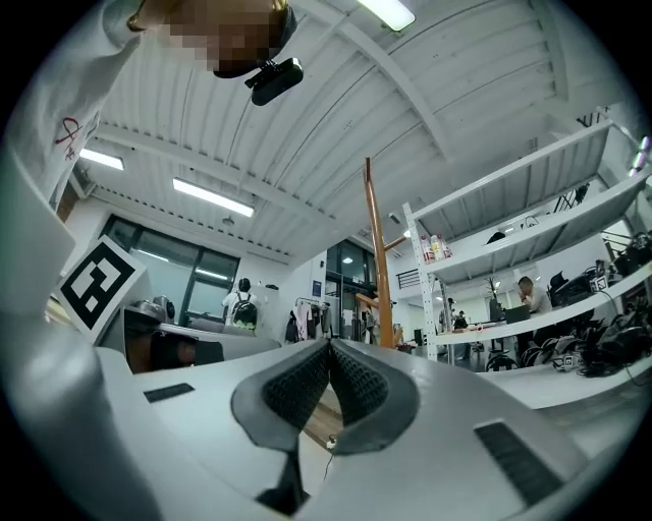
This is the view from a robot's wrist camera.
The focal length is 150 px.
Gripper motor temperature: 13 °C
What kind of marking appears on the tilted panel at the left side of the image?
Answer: A black-and-white square fiducial marker
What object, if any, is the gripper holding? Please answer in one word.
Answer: Nothing
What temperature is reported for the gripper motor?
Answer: 13 °C
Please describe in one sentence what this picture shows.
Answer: A fisheye view from a gripper with dark textured jaws shows an indoor workspace with white shelving, a wooden post, a corrugated ceiling with strip lights, and several people.
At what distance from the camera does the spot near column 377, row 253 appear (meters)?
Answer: About 0.43 meters.
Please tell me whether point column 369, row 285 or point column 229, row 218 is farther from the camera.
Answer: Point column 369, row 285.
